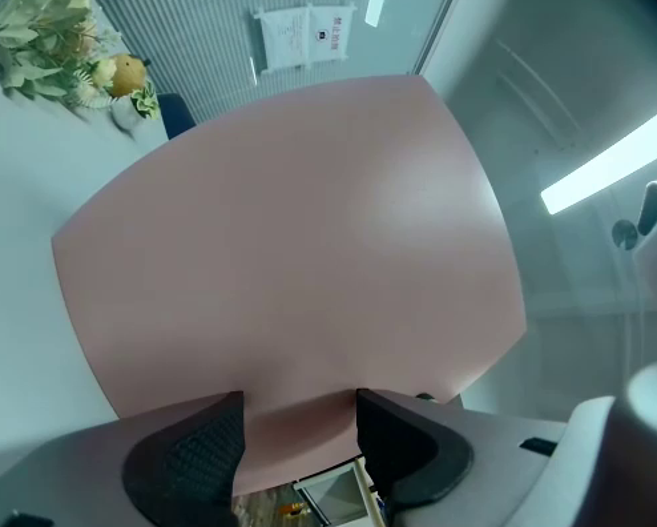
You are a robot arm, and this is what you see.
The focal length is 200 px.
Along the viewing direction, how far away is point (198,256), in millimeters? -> around 75 millimeters
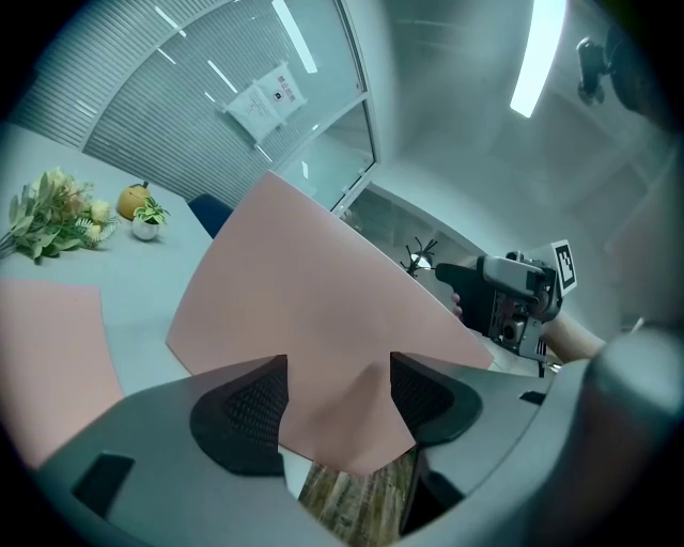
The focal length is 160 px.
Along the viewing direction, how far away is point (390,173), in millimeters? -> around 2038 millimeters
